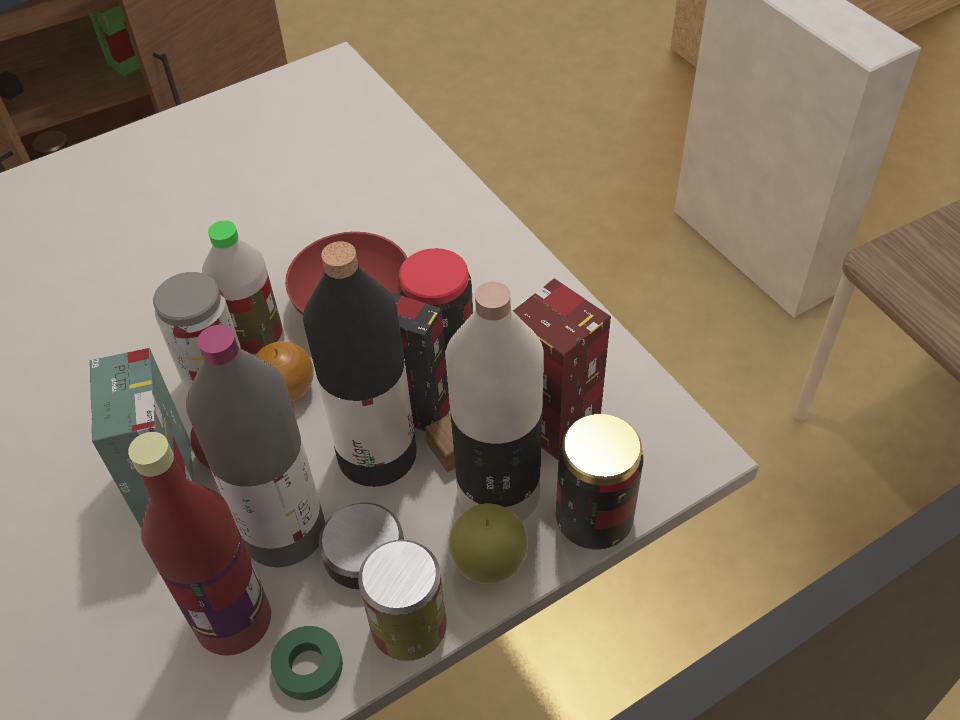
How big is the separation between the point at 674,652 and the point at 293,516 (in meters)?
1.078

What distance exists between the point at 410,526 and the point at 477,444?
16.6 cm

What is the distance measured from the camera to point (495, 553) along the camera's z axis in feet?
3.259

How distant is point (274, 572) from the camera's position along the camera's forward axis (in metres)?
1.059

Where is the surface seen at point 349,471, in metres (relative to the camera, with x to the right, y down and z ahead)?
(-0.140, 0.119, 1.111)

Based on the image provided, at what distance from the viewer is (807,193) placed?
212.1cm

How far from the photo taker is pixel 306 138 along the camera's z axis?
1494mm

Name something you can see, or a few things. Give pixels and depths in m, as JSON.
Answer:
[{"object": "jar", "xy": [598, 481], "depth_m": 0.965}, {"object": "can", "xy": [403, 599], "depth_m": 0.917}]

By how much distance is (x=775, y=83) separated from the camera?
205.9 centimetres

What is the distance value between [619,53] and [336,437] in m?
2.231

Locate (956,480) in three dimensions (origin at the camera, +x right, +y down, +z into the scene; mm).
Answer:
(951, 240, 2072)

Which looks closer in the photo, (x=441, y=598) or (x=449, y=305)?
(x=441, y=598)

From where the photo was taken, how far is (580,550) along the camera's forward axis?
3.493 feet

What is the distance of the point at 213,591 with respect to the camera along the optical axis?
0.907 m

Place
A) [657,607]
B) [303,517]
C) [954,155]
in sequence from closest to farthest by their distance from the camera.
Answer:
[303,517], [657,607], [954,155]

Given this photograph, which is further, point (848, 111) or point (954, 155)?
point (954, 155)

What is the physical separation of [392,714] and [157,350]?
874 mm

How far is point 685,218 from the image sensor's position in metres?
2.549
